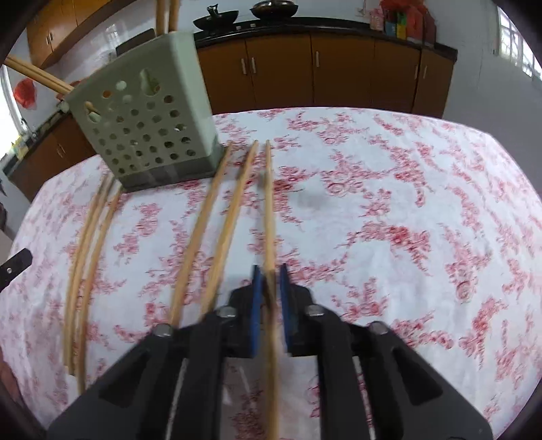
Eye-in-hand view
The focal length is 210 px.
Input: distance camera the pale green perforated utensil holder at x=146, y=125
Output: Roughly 0.145 metres.
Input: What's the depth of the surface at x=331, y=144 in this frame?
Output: Roughly 0.216 metres.
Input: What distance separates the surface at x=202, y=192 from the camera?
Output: Roughly 0.187 metres.
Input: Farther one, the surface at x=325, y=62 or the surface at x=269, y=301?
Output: The surface at x=325, y=62.
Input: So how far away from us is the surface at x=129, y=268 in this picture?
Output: Roughly 0.143 metres.
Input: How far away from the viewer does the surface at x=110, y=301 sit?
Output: Roughly 0.125 metres.
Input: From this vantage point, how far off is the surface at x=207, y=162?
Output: Roughly 0.190 metres.
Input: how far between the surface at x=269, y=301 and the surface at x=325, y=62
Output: Roughly 1.358 metres.
